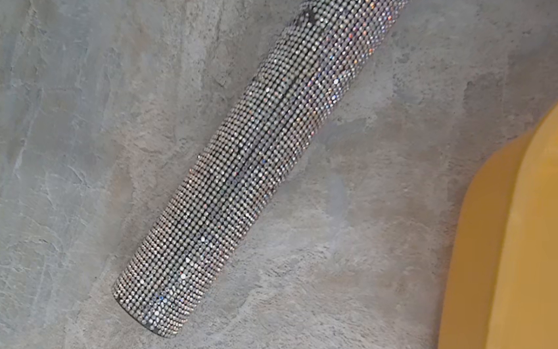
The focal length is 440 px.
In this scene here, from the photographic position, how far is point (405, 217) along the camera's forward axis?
237 mm

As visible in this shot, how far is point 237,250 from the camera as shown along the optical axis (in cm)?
22.6

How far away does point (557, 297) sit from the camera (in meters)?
0.235

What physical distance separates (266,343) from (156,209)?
8.6 cm

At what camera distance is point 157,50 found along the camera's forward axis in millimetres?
237

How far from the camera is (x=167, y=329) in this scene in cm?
18.8

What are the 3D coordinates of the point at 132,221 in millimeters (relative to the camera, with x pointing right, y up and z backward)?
(-77, -23, -221)

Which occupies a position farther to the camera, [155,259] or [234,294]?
[234,294]

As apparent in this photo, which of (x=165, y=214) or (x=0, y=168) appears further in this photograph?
(x=0, y=168)

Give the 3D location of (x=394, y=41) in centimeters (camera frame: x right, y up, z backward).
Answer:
(5.2, 5.7, -25.0)

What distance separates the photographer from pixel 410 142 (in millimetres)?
243

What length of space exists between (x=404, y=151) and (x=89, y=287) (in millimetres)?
173

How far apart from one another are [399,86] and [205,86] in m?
0.096

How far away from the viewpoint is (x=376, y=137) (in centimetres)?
24.2

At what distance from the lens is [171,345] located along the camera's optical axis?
0.214 meters

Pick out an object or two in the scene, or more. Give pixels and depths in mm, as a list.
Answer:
- glittery microphone (257, 135): 199 mm

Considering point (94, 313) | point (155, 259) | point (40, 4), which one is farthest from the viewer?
point (40, 4)

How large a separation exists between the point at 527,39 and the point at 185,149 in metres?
0.171
